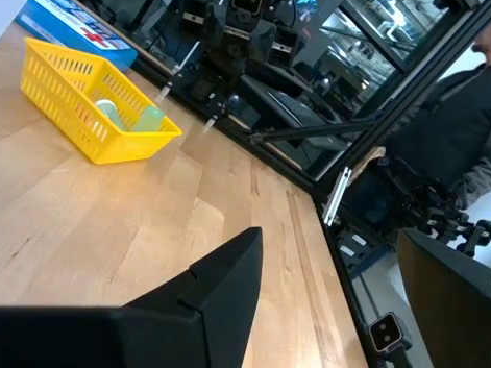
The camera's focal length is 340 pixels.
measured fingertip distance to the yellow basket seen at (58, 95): 40 cm
